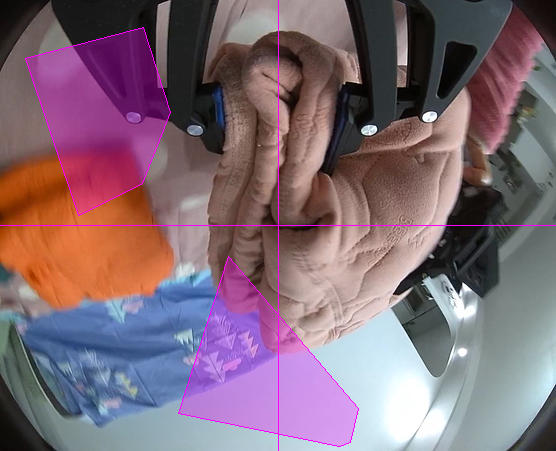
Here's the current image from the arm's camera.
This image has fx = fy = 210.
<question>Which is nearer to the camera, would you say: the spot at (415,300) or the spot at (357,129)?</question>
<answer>the spot at (357,129)</answer>
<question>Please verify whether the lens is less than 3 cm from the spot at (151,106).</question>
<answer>no</answer>
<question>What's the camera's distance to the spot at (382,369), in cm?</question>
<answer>126.3 cm</answer>
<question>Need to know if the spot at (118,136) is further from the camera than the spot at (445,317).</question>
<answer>no</answer>
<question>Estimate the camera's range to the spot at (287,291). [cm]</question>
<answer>11.4 cm</answer>
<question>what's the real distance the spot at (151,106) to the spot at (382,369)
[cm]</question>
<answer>189.3 cm</answer>
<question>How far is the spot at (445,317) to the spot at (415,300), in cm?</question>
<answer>81.7 cm</answer>
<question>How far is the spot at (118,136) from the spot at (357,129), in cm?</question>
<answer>23.7 cm</answer>
